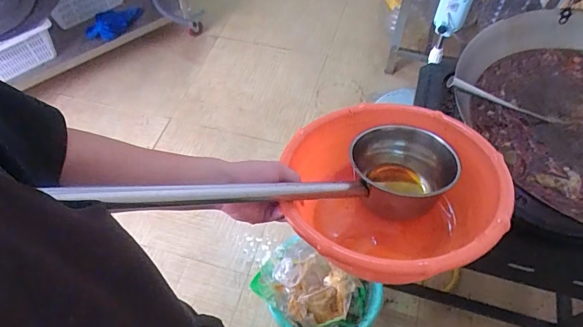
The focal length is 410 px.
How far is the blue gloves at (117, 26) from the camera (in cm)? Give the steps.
Edges: (85, 32), (142, 14)
Actual size ≈ 20.8 cm
Apparent size = √((142 − 85)² + (32 − 14)²) = 60 px
Distance from the camera = focal length × actual size ÷ apparent size = 410 × 20.8 ÷ 60 = 142.1 cm
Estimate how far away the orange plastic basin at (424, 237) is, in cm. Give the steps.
Edges: (279, 204), (513, 204)
Actual size ≈ 32.3 cm
Apparent size = 513 − 279 = 234 px
Distance from the camera = focal length × actual size ÷ apparent size = 410 × 32.3 ÷ 234 = 56.6 cm
